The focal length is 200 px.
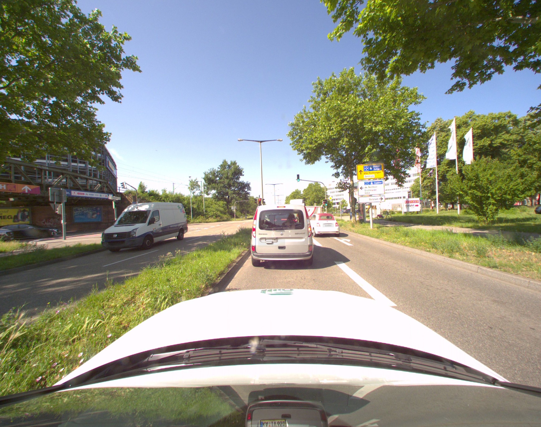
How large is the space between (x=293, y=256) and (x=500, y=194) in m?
18.1

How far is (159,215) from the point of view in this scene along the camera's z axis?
12076mm

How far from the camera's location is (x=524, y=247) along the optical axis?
6498mm

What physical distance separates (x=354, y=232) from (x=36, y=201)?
47.4 metres

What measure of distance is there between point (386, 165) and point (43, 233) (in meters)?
35.5

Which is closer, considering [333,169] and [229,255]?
[229,255]

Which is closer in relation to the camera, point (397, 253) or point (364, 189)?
point (397, 253)

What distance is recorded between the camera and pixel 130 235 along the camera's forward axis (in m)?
10.4

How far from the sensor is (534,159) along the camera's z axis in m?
16.3

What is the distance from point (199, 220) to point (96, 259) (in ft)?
123

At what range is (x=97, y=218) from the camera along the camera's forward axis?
35342mm

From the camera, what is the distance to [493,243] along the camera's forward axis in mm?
7015

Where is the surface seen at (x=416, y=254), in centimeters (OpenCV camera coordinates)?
(489, 145, 696)

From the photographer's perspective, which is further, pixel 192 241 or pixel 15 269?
pixel 192 241

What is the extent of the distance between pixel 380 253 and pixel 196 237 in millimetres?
12551

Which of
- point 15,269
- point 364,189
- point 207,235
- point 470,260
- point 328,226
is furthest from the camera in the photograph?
point 207,235

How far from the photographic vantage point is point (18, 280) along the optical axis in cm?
598

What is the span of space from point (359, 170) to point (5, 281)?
59.0 feet

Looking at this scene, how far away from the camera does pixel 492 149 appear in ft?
129

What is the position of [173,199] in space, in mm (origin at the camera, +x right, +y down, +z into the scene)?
(-22331, -2882, 44690)

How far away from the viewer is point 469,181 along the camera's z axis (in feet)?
47.1

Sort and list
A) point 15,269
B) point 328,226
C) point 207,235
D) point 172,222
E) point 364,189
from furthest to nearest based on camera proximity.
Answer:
point 207,235 → point 364,189 → point 172,222 → point 328,226 → point 15,269

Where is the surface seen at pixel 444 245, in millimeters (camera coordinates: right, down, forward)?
(5721, 1093, 6804)
